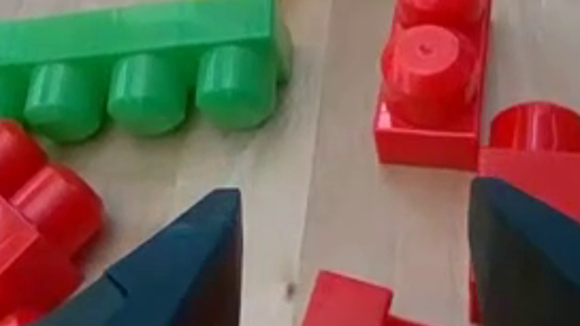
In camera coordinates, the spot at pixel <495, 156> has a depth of 7 inches.
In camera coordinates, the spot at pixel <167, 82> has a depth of 9 inches.
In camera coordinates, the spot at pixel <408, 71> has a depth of 8 inches.
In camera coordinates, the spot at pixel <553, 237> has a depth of 3 inches.
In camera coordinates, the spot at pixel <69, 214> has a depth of 8 inches.
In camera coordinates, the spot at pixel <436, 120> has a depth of 8 inches.
